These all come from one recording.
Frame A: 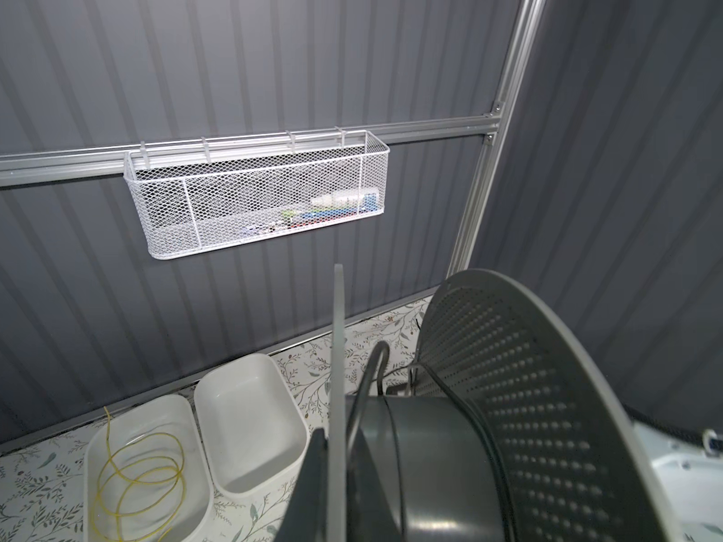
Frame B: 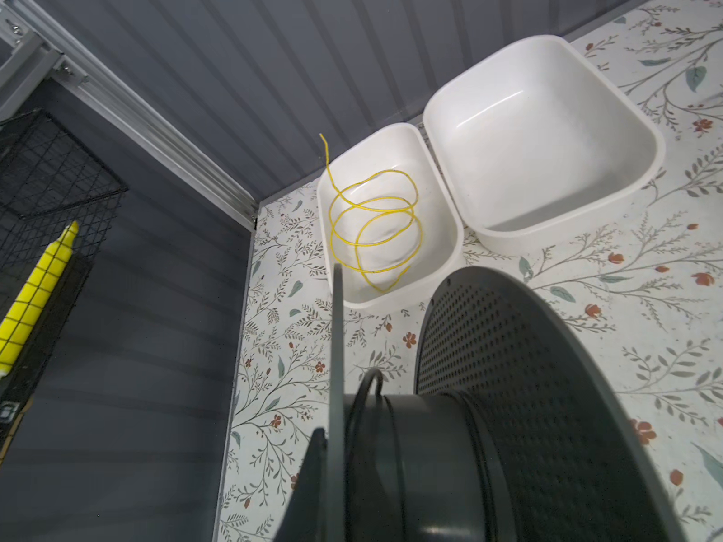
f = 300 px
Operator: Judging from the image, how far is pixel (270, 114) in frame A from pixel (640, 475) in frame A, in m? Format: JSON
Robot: {"estimate_m": 0.563}
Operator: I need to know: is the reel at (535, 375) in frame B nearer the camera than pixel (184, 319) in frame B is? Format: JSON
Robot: {"estimate": true}
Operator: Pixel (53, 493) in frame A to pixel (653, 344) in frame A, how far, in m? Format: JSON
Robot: {"estimate_m": 1.099}
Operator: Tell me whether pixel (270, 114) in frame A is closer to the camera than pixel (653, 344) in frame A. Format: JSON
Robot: {"estimate": true}
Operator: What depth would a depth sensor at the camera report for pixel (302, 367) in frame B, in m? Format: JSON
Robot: {"estimate_m": 0.417}
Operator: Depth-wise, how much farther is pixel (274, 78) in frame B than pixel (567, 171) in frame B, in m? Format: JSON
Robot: {"estimate_m": 0.110}
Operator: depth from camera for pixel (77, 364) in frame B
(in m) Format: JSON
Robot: {"estimate_m": 0.330}
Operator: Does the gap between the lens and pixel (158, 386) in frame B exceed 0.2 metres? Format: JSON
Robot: {"estimate": true}
